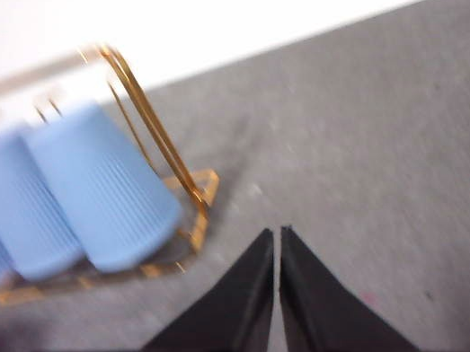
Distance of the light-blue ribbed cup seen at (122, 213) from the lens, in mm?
301
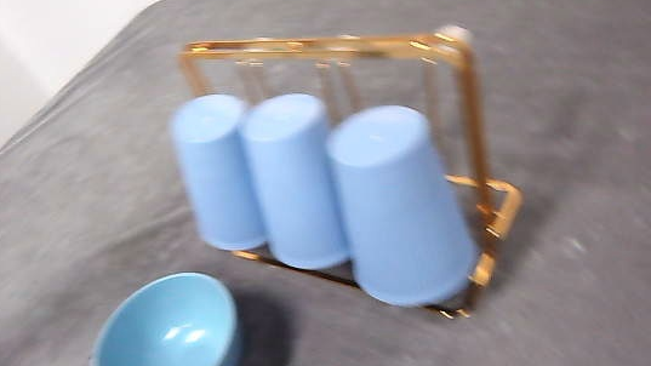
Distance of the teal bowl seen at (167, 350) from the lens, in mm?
454
